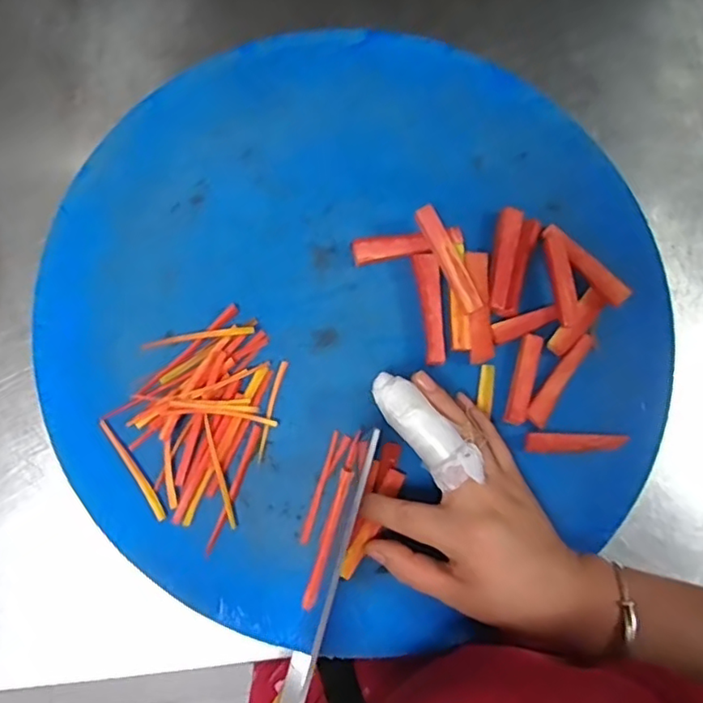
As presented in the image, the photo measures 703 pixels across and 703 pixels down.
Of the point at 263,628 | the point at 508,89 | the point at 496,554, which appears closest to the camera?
the point at 496,554

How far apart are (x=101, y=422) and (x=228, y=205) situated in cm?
16.3

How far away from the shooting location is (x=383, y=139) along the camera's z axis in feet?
1.371

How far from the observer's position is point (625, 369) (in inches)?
15.87

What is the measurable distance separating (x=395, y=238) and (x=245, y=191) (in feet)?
0.350

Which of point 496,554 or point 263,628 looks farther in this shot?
point 263,628

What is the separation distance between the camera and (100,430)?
366 millimetres

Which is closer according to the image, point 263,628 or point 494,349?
point 263,628

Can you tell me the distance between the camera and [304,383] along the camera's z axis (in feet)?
1.248

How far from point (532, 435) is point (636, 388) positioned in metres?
0.084

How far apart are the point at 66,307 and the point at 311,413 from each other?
169mm

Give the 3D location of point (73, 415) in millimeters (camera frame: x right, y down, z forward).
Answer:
(-171, 39, 365)

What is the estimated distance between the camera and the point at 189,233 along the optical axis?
0.396m

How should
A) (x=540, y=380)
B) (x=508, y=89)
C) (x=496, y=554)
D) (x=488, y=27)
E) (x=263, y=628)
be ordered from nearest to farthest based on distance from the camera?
(x=496, y=554), (x=263, y=628), (x=540, y=380), (x=508, y=89), (x=488, y=27)

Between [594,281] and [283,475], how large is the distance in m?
0.241

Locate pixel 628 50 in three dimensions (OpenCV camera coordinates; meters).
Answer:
(0.252, -0.274, 0.540)

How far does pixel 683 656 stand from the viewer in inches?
12.10

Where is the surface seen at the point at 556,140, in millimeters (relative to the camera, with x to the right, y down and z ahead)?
(146, -150, 423)

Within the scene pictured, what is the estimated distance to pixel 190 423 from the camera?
14.28 inches

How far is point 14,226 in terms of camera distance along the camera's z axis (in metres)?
0.455

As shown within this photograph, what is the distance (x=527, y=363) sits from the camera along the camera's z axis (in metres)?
0.388

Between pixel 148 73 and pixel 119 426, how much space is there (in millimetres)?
305
